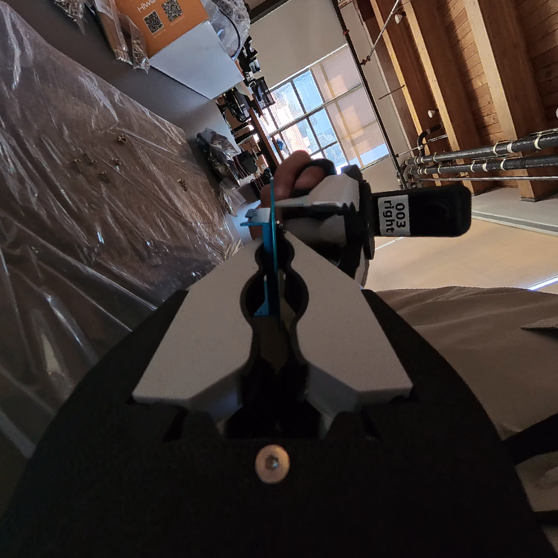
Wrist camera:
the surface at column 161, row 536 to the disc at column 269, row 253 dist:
90mm.
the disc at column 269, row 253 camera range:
119mm.
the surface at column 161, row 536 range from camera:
44mm.
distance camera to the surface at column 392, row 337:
80mm.
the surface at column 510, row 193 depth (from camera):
3842mm.
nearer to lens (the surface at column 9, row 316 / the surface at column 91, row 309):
The surface at column 9, row 316.
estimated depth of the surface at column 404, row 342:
78mm.
